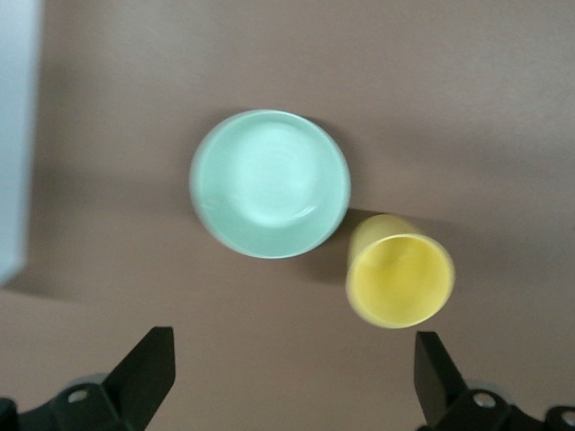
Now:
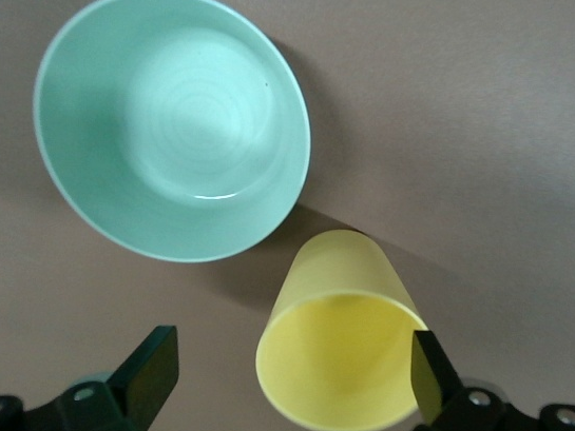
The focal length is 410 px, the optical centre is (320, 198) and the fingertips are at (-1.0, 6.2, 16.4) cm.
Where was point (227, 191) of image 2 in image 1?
[299, 212]
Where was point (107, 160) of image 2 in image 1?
[231, 214]
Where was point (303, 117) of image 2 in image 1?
[333, 154]
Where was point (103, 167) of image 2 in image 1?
[231, 217]
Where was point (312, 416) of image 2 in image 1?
[393, 319]
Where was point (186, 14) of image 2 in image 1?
[255, 120]
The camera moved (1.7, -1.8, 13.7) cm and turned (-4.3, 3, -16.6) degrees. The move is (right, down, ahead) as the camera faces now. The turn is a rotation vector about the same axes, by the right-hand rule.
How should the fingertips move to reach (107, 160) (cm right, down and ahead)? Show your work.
In image 1: (231, 214)
Lens distortion: small
With the camera's turn undone = (231, 214) rotated by (4.3, -3, 16.6) degrees = (212, 154)
Shift in x = 212 - 107 = 105 px
Pixels from centre = 212 - 320 = -108 px
Depth = (focal length · move right - pixels from centre · move ahead) / shift = (410 · 1.7 - (-108) · 13.7) / 105 = (697 - (-1479.6)) / 105 = 2176.6 / 105 = 20.7 cm
Right of the camera = (x - centre x) · depth / focal length = (107 - 320) · 20.7 / 410 = -10.8 cm
Down from the camera = (y - centre y) · depth / focal length = (160 - 198) · 20.7 / 410 = -1.9 cm
From the fingertips = (right, down, depth) - fingertips = (-10.8, -1.9, 20.7) - (-1.0, 6.2, 16.4) = (-9.8, -8.1, 4.3) cm
Is that point where the fingertips would close? no
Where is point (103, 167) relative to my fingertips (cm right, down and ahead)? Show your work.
In image 1: (231, 217)
Lens distortion: small
With the camera's turn undone = (231, 217) rotated by (4.3, -3, 16.6) degrees = (211, 157)
Shift in x = 211 - 103 = 108 px
Pixels from centre = 211 - 320 = -109 px
Depth = (focal length · move right - pixels from centre · move ahead) / shift = (410 · 1.7 - (-109) · 13.7) / 108 = (697 - (-1493.3)) / 108 = 2190.3 / 108 = 20.3 cm
Right of the camera = (x - centre x) · depth / focal length = (103 - 320) · 20.3 / 410 = -10.7 cm
Down from the camera = (y - centre y) · depth / focal length = (167 - 198) · 20.3 / 410 = -1.5 cm
From the fingertips = (right, down, depth) - fingertips = (-10.7, -1.5, 20.3) - (-1.0, 6.2, 16.4) = (-9.7, -7.7, 3.9) cm
Is that point where the fingertips would close? no
